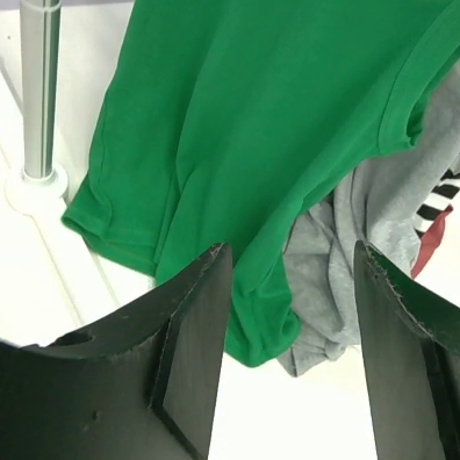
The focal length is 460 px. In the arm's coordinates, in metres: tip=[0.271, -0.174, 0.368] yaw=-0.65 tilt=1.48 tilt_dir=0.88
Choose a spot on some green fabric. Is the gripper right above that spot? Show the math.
Green fabric: pixel (290, 38)
Going straight down, the gripper lands at: (142, 410)
Error right in the picture ≈ 0.026 m
Error up in the picture ≈ 0.198 m
Picture right, in the arm's axes = (cos(yaw), sin(yaw)) = (cos(-0.65), sin(-0.65)) = (0.796, -0.605)
Picture up, in the arm's axes = (-sin(yaw), cos(yaw)) = (0.605, 0.796)
Move = error right * picture right + error up * picture up = 0.026 * (0.796, -0.605) + 0.198 * (0.605, 0.796) = (0.140, 0.142) m
Target = tip + move = (0.271, -0.174) + (0.140, 0.142) = (0.411, -0.032) m
Distance to move = sqrt(0.140^2 + 0.142^2) = 0.199 m
Lined up (within 0.02 m)? 0.199 >= 0.02, so no
